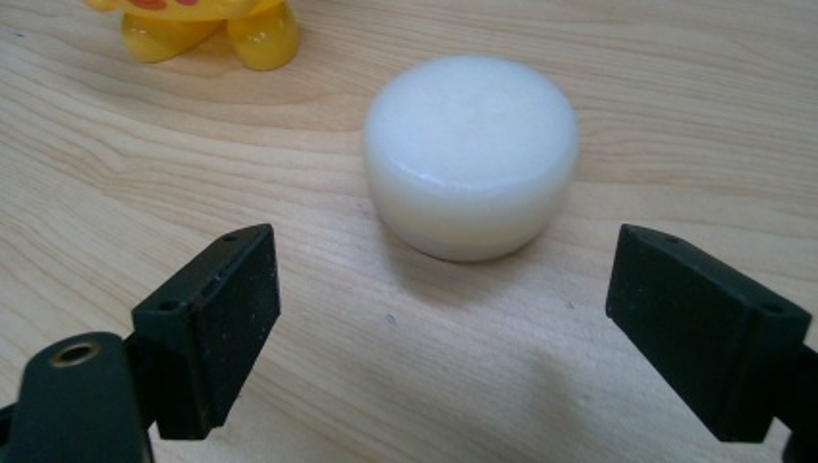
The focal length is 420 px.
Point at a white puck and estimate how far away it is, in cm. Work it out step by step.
Location: (473, 149)
Edge pixels: (363, 159), (575, 159)
Size in pixels = 575 - 363 = 212 px
Physical size: about 6.1 cm
Distance from the camera = focal length * physical size / size in pixels = 420 * 6.1 / 212 = 12.1 cm
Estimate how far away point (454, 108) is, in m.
0.123
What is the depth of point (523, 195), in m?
0.113
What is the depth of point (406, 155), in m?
0.117
